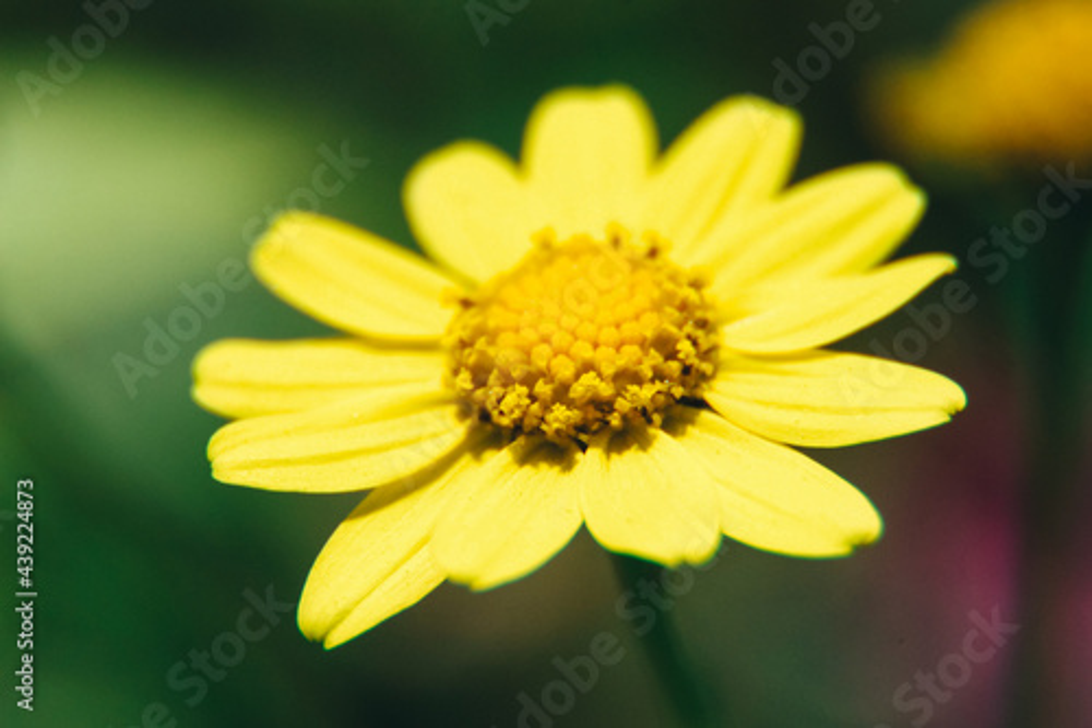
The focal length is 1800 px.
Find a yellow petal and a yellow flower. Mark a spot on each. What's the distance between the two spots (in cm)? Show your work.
Yellow petal: at (833, 398), depth ≈ 7.8 cm
Yellow flower: at (582, 357), depth ≈ 8.1 cm
Offset in the image plane ≈ 1.1 cm
Depth offset = 8.1 - 7.8 = 0.3 cm
Straight-line distance = √(offset in the image plane² + depth offset²) = √(1.1² + 0.3²) = 1.1 cm
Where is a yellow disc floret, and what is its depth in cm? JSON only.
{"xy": [582, 337], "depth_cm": 8.1}
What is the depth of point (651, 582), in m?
0.079
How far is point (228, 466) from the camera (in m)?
0.080
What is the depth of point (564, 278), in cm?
8.5
